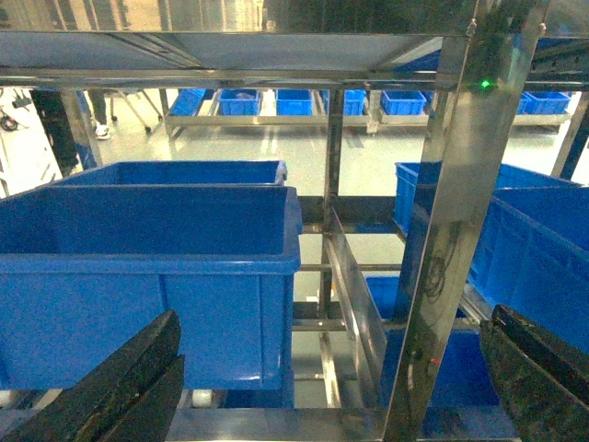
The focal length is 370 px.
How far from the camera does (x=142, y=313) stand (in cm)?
39.4

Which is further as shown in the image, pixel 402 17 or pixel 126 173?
pixel 126 173

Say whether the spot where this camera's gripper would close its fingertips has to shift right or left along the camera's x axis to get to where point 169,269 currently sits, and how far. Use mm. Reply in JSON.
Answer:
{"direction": "left", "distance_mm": 137}

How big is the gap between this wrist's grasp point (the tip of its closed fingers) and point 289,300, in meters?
0.314

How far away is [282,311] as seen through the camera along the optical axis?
0.400 meters

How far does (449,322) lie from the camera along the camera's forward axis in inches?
11.93

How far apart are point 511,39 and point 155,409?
223 mm

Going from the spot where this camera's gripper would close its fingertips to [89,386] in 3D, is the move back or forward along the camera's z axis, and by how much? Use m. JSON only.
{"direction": "back", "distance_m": 0.029}

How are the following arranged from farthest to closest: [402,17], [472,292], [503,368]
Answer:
1. [472,292]
2. [402,17]
3. [503,368]

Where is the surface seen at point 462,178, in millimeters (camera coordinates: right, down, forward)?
(99, -33, 234)

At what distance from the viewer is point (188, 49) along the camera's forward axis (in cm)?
33.6

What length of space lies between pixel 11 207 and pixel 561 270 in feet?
2.586

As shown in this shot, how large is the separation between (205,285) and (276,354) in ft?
0.389

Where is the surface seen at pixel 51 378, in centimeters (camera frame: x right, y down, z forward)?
(-29.5, 17.3, 43.2)

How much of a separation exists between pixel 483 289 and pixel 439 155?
44.8 cm

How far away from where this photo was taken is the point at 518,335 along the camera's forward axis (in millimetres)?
87

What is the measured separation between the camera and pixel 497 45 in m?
0.191

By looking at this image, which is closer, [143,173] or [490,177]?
[490,177]

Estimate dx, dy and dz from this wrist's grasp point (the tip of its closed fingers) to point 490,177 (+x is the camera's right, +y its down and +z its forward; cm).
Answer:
(10.7, -5.6, 13.2)

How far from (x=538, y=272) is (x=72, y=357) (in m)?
0.571

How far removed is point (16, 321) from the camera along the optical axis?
39.8 centimetres

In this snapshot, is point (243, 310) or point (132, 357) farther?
point (243, 310)

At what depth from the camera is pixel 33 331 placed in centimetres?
40.4

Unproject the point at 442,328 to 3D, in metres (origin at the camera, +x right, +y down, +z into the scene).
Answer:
(0.112, 0.080, 0.303)

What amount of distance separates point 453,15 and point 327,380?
108.1cm

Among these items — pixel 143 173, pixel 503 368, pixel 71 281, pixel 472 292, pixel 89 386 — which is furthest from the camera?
pixel 143 173

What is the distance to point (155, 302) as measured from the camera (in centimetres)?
38.6
